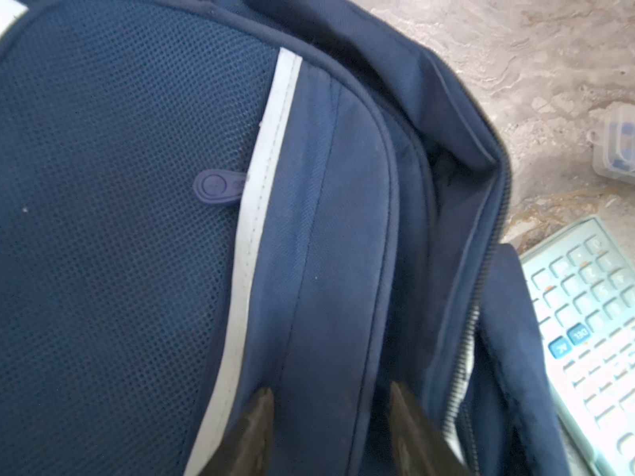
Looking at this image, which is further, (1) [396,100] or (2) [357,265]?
(1) [396,100]

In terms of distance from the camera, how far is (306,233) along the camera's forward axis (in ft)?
0.318

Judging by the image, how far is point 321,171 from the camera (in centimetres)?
10.3

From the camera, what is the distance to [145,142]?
0.110 m

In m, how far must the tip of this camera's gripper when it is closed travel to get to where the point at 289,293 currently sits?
0.038

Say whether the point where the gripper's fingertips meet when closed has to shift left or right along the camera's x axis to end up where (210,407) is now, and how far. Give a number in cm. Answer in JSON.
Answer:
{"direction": "left", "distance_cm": 3.7}

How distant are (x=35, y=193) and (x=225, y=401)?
0.097 meters

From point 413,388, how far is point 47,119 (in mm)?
160

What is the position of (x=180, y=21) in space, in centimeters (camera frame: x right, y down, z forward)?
(-5.7, -8.5, 11.7)

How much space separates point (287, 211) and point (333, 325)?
0.132ft

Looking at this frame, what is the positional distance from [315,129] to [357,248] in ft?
0.159

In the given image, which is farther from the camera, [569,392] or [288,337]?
[569,392]

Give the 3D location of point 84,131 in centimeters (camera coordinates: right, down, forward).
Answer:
(-8.9, -3.8, 10.8)

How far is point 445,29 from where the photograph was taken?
19.9 centimetres

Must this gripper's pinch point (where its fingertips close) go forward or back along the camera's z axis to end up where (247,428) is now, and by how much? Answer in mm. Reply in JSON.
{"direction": "back", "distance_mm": 21}

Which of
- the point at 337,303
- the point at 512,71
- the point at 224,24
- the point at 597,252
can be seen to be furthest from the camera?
the point at 512,71

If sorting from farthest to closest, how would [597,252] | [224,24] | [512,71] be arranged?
[512,71], [597,252], [224,24]

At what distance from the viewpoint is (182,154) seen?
0.109m

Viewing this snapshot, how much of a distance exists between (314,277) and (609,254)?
0.589ft

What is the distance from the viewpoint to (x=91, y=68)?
112mm

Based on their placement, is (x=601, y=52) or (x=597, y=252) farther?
(x=601, y=52)

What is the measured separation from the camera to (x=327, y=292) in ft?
0.303

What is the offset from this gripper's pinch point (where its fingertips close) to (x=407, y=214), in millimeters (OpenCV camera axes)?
(32, -62, 13)

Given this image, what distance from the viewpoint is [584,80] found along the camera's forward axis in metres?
0.187

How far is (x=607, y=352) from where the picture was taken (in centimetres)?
13.4

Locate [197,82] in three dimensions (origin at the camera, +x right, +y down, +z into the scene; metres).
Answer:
(-0.049, -0.060, 0.115)

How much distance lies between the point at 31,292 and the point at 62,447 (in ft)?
0.160
